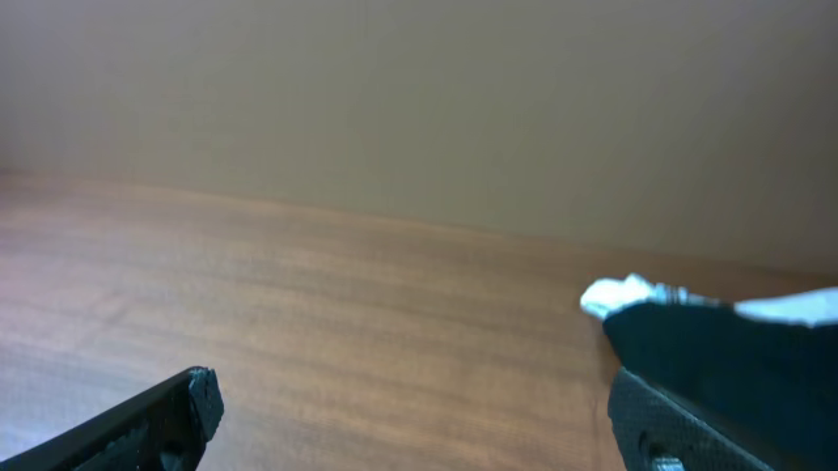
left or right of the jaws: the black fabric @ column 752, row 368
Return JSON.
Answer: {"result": "right"}
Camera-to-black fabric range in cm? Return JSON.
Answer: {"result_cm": 34.3}
